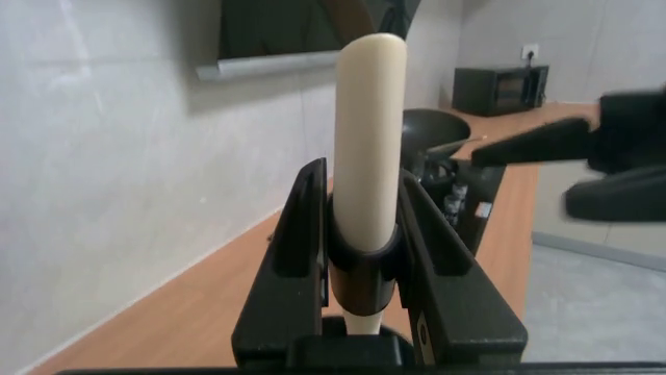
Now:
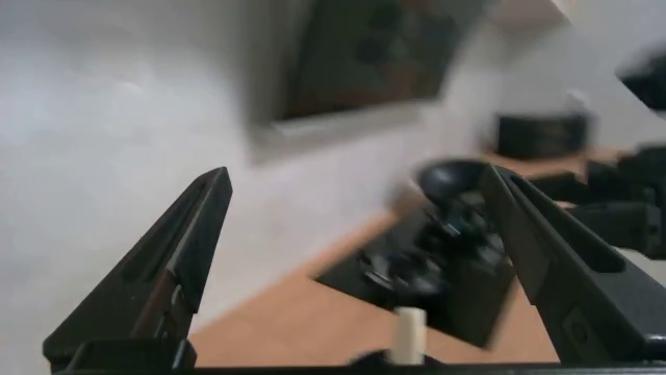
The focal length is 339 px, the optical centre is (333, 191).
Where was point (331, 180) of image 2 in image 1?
[285, 133]
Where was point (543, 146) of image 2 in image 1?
[500, 100]
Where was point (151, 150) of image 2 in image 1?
[44, 86]
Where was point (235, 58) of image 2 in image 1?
out of view
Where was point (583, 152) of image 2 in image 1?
[539, 108]
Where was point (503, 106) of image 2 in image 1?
[461, 61]
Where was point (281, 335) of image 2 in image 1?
[234, 305]
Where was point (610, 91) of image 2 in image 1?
[563, 43]
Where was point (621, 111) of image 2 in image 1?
[573, 65]
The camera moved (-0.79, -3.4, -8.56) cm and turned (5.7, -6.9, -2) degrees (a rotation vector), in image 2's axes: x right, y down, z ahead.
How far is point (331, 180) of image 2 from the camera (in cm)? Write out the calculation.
Same point in image 1: (285, 133)
Lens distortion: small
Without the rotation = (285, 133) rotated by (-5.7, 6.9, 2) degrees = (328, 167)
Shift in y = 167 - 180 = -13 px
Pixels from centre = 167 - 191 = -24 px
Depth = (focal length × move down - pixels from centre × move ahead) / shift = (339 × (-3.4) - (-24) × (-8.56)) / (-13) = (-1152.6 - 205.44) / (-13) = -1358.04 / (-13) = 104.5 cm
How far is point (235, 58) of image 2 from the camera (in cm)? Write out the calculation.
Same point in image 1: out of view, so can't triangulate
Estimated depth ≈ 69.1 cm
